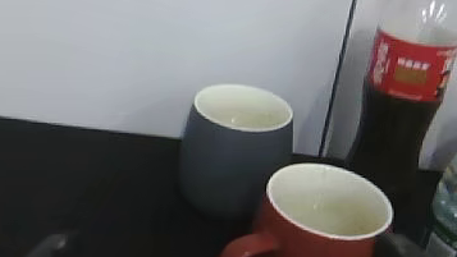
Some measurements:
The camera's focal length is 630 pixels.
As for the red cup near (x=309, y=252) and the cola bottle, the farther away is the cola bottle.
The true width of the grey cup near (x=236, y=146) is 0.085 m.
The grey cup near (x=236, y=146) lies at roughly 0.463 m from the camera.
The direct distance between the grey cup near (x=236, y=146) and the red cup near (x=309, y=252) works out to 0.123 m.
